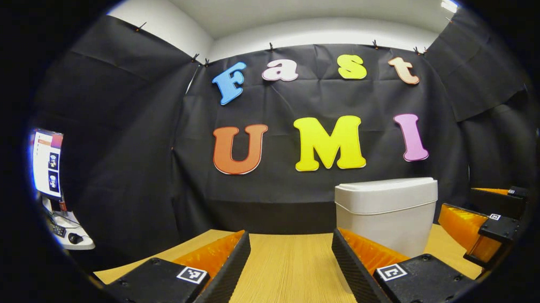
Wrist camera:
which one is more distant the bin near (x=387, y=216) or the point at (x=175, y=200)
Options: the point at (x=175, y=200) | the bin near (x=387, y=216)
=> the point at (x=175, y=200)
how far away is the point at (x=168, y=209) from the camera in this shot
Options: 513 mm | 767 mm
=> 767 mm
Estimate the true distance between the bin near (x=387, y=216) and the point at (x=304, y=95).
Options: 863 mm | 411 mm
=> 863 mm
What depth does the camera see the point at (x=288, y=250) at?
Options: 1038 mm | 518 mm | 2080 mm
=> 518 mm
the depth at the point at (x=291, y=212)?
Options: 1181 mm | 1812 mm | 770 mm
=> 770 mm
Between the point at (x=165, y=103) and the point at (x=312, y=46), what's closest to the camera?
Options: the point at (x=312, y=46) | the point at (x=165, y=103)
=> the point at (x=165, y=103)
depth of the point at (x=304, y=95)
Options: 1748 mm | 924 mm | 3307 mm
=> 924 mm
